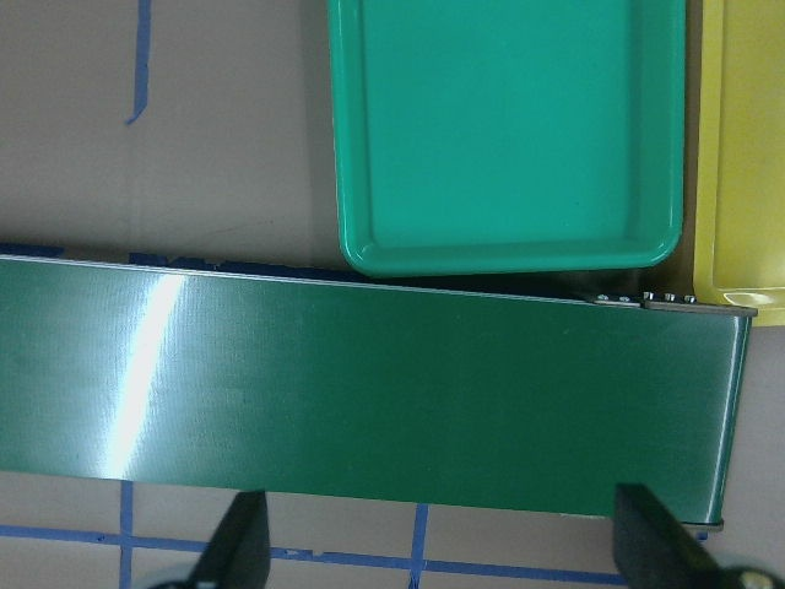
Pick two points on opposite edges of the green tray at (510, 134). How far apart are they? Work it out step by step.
Physical size ≈ 24.9 cm
Edge pixels: (336, 138), (682, 138)
Size in pixels = 682 - 336 = 346 px
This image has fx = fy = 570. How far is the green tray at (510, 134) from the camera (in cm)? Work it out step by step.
Distance = focal length · physical size / size in pixels = 570 · 24.9 / 346 = 41.0 cm
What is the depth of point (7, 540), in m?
0.482
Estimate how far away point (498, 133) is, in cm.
43.1
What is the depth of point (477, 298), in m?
0.382
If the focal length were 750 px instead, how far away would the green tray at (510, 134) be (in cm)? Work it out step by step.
Distance = focal length · physical size / size in pixels = 750 · 24.9 / 346 = 54.0 cm
